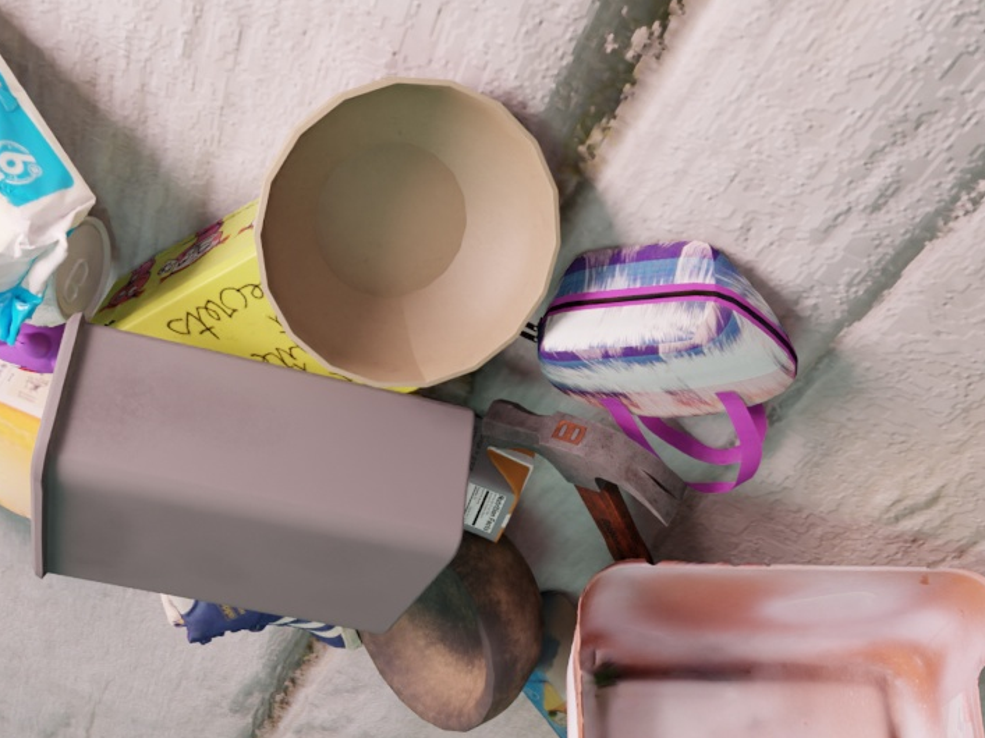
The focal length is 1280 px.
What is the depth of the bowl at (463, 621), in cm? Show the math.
Opposite edges: (395, 696), (530, 569)
True size: about 13.2 cm
Size in the image = sqrt((530 - 395)^2 + (696 - 569)^2) = 185 px
Depth = focal length * true size / size in the image = 1280 * 13.2 / 185 = 91.3 cm
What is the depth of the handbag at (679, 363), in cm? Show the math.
Opposite edges: (561, 277), (766, 428)
True size: about 14.1 cm
Size in the image = sqrt((766 - 561)^2 + (428 - 277)^2) = 255 px
Depth = focal length * true size / size in the image = 1280 * 14.1 / 255 = 70.8 cm
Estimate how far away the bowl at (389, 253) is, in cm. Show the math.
Opposite edges: (406, 80), (406, 388)
True size: about 15.4 cm
Size in the image = 388 - 80 = 308 px
Depth = focal length * true size / size in the image = 1280 * 15.4 / 308 = 64.0 cm
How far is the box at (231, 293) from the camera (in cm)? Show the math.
Opposite edges: (253, 202), (343, 378)
True size: about 11.8 cm
Size in the image = sqrt((343 - 253)^2 + (378 - 202)^2) = 198 px
Depth = focal length * true size / size in the image = 1280 * 11.8 / 198 = 76.3 cm
